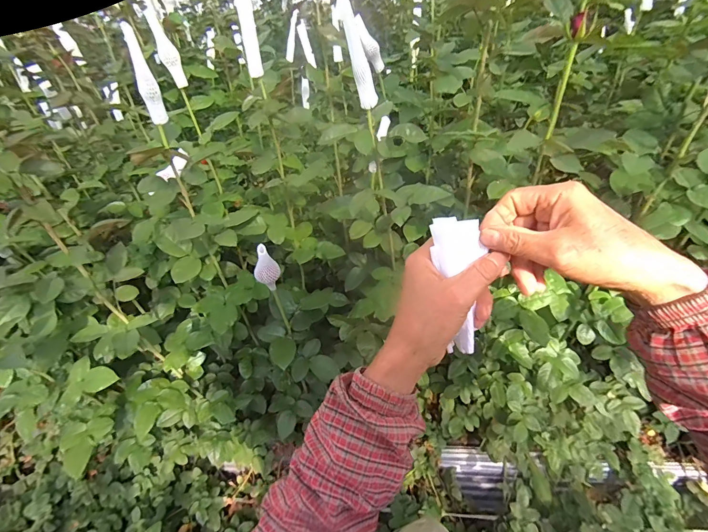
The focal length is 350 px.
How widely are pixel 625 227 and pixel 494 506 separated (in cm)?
114.5

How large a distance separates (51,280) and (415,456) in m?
1.012

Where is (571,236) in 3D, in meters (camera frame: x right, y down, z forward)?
(0.168, -0.023, 0.276)

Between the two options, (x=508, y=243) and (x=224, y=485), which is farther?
(x=224, y=485)

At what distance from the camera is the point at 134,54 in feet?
1.185

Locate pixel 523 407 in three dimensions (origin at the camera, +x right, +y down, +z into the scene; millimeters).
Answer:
(383, 320, 804)

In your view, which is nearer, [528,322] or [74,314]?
[528,322]

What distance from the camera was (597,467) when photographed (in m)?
0.995

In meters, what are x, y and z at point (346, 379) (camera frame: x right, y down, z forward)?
(-0.007, 0.104, 0.326)

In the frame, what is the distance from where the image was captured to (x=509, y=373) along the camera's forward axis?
2.401 feet

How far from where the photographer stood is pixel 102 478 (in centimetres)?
107.3

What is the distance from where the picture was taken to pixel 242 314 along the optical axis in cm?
68.7

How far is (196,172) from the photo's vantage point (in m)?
0.469

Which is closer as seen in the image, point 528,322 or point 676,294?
point 676,294

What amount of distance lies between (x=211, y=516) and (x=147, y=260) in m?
0.807

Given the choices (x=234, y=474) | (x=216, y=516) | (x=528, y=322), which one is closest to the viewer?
(x=528, y=322)

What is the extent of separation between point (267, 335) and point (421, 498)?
0.774m

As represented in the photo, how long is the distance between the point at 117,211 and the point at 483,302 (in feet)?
2.113

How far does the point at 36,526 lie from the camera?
3.125ft

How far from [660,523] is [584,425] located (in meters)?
0.385

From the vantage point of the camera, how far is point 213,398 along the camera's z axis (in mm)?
701

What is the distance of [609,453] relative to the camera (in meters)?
0.745

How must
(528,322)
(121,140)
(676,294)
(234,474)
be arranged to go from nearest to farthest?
(676,294)
(528,322)
(121,140)
(234,474)
